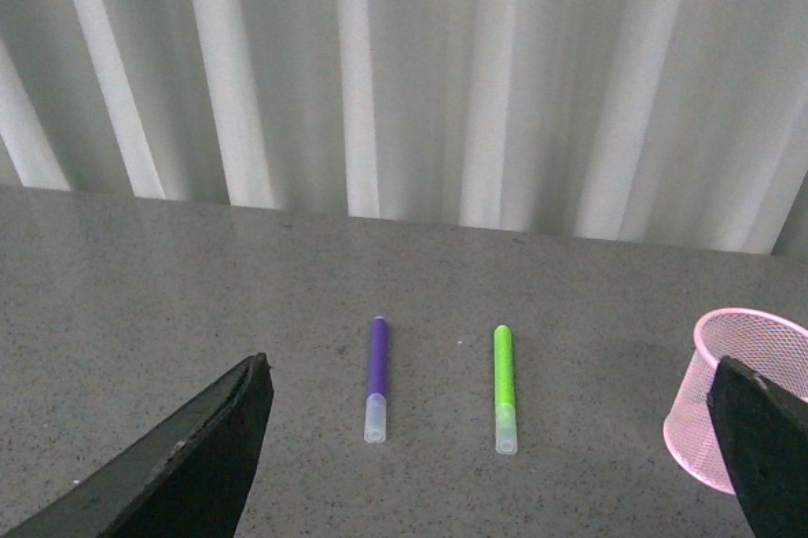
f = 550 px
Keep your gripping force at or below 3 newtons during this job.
Across and up/down, how far is the green marker @ (505, 384) from where the TCP is pointing? I need it in cm. Roughly is fine. Write numbers in words. Answer: Five centimetres right; twenty-three centimetres down.
Along the direction of approach, how far does the green marker @ (505, 384) lie ahead of the tips? I need it in cm. Roughly is fine. Write numbers in words. Answer: Twenty-five centimetres.
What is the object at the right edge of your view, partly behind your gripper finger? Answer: It is a pink mesh container shaped like a cup.
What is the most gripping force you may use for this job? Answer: I may use at most 3 newtons of gripping force.
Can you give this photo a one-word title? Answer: Markers
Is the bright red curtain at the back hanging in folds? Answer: The curtain does hang in folds, but it is whitish-grey rather than bright red.
Along the tool's pointing axis, how far past the tip is the purple pen @ (375, 376)? I need it in cm. Roughly is fine. Write numbers in words. Answer: Twenty-six centimetres.
Which way should I jog the tool to line it up with the purple pen @ (375, 376), left or right? Answer: Left.
